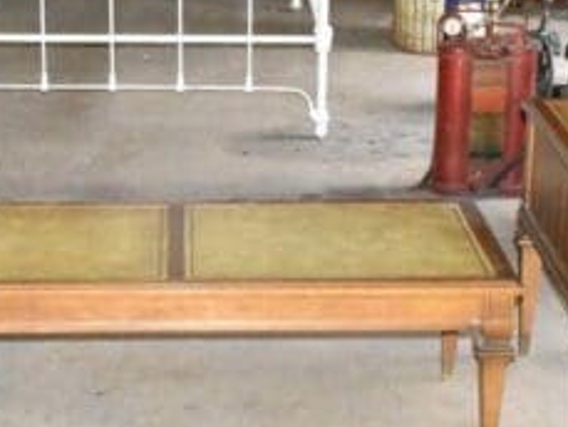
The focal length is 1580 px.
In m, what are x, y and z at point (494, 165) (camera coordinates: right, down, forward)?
(0.64, -0.15, 4.84)

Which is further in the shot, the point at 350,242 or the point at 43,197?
the point at 43,197

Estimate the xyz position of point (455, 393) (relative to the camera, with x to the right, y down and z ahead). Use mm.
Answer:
(377, 397, 3515)

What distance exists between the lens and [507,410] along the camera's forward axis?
343 cm

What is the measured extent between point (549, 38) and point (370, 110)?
69 centimetres

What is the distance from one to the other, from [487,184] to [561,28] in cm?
266

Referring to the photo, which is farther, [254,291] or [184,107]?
[184,107]

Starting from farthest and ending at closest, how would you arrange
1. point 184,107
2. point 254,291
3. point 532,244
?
point 184,107 > point 532,244 > point 254,291

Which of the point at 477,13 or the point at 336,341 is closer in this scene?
the point at 336,341

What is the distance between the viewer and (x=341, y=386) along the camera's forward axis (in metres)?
3.55

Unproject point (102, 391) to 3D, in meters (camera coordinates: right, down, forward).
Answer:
(-0.40, 0.39, 3.49)

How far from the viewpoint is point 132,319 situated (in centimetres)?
290

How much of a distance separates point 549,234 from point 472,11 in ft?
5.76

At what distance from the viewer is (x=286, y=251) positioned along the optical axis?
10.0 feet

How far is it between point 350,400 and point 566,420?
1.51ft

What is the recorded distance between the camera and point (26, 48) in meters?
6.79

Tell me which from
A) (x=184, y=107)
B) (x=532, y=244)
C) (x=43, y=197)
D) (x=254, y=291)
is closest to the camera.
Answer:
(x=254, y=291)

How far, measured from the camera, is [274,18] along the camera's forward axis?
742 centimetres

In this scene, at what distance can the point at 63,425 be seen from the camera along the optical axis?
10.9ft

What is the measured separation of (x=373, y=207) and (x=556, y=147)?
1.28 feet

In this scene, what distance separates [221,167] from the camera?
512cm

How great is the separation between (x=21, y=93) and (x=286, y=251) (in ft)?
10.4

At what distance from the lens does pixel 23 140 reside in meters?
5.43
